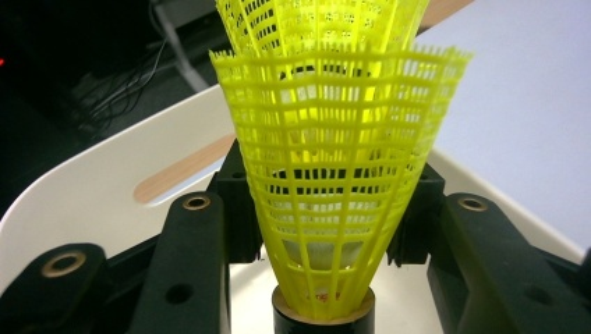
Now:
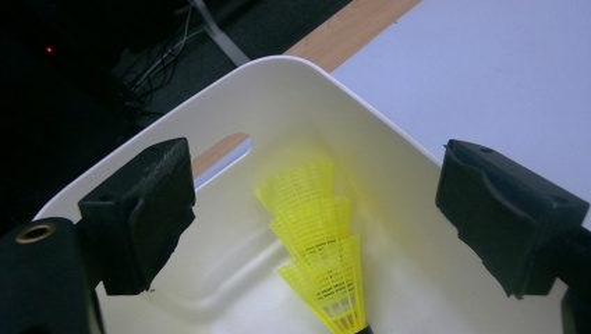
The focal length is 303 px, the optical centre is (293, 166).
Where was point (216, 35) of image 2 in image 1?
[187, 71]
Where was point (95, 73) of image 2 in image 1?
[52, 90]
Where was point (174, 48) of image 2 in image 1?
[141, 78]
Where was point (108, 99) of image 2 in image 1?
[61, 119]
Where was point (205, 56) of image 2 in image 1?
[173, 90]
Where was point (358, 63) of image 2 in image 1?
hidden
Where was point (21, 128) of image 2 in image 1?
out of view
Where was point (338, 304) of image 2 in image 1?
moved
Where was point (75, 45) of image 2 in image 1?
[36, 60]
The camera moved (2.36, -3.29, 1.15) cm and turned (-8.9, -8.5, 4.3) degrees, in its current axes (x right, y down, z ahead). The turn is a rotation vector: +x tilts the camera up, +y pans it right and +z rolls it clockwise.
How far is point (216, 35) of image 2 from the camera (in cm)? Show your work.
In image 1: (187, 71)
Lens distortion: small
With the camera's turn undone = (187, 71) rotated by (8.9, 8.5, -4.3) degrees = (222, 29)
Disparity in x = 222 − 216 = 6 px, too small to triangulate
Estimated depth ≈ 154.2 cm
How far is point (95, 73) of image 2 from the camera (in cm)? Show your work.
In image 1: (52, 90)
Lens distortion: small
With the camera's turn undone = (52, 90) rotated by (8.9, 8.5, -4.3) degrees = (103, 64)
Disparity in y = 64 − 73 = -9 px, too small to triangulate
Estimated depth ≈ 112.3 cm
